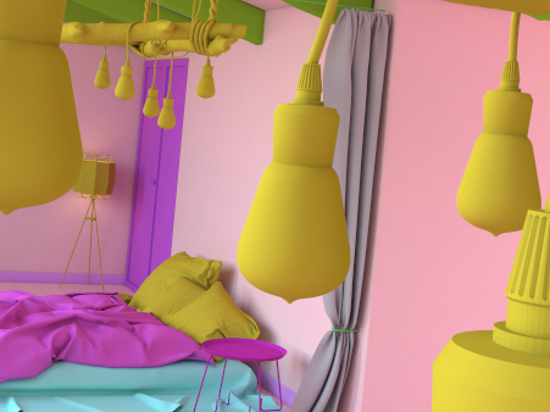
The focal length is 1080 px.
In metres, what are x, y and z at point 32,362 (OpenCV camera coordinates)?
(-1.66, 1.07, 7.52)

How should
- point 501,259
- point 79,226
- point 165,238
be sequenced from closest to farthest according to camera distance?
point 501,259
point 165,238
point 79,226

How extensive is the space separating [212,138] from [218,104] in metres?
0.33

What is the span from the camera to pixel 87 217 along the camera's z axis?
1189 centimetres

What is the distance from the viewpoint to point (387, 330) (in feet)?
22.7

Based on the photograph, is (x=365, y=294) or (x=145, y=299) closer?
(x=365, y=294)

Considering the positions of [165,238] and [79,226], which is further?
[79,226]

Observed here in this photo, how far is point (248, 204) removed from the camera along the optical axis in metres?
8.95

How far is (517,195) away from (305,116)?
0.43m

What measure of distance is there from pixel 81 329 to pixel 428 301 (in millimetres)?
2595

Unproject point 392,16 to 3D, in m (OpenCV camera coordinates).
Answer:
(0.74, -1.20, 6.77)

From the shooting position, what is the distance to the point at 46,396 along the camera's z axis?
7578mm

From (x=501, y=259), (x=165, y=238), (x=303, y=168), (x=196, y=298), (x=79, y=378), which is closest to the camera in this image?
(x=303, y=168)

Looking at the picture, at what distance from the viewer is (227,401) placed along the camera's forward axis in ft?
25.6

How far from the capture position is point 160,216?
37.3 feet

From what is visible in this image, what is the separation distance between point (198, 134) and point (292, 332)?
295 centimetres

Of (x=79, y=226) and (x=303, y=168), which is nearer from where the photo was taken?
(x=303, y=168)

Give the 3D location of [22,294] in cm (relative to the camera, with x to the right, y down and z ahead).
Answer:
(-203, 70, 880)

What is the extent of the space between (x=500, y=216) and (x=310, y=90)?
42 centimetres

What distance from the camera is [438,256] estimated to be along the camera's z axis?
6992 mm

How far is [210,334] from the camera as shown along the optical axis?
8235 mm

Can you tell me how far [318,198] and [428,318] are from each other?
6200 mm

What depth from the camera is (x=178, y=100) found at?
36.2 ft
